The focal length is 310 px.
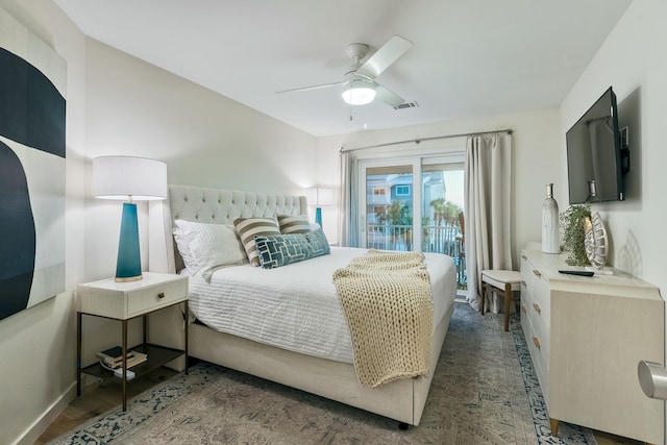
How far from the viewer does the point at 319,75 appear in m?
2.82

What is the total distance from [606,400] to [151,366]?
262 centimetres

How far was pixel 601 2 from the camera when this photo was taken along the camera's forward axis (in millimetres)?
1827

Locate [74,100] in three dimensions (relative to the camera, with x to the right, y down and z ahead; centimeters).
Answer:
(-167, -79, 203)

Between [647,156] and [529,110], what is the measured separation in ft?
7.97

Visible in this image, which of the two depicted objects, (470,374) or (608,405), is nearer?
(608,405)

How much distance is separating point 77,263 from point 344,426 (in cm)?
198

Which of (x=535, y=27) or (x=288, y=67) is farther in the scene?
(x=288, y=67)

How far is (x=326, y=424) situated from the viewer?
1.77m

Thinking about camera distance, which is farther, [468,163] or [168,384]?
[468,163]

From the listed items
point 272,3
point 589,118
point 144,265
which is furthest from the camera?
point 144,265

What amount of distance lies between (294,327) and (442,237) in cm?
321

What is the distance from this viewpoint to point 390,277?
1949 millimetres

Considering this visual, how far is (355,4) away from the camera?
1.86 meters

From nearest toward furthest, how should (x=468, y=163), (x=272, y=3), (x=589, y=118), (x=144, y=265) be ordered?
1. (x=272, y=3)
2. (x=589, y=118)
3. (x=144, y=265)
4. (x=468, y=163)

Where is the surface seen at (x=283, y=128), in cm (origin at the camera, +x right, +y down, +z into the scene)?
(-69, -131, 438)

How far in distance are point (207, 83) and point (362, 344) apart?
2776 mm

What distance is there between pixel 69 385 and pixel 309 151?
394 centimetres

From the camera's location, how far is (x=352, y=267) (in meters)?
2.40

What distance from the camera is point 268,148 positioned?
4.08 m

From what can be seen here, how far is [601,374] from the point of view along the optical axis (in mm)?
1576

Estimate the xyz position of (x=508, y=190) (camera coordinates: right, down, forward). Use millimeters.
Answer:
(2156, -399, 3879)

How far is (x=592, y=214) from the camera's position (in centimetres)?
224
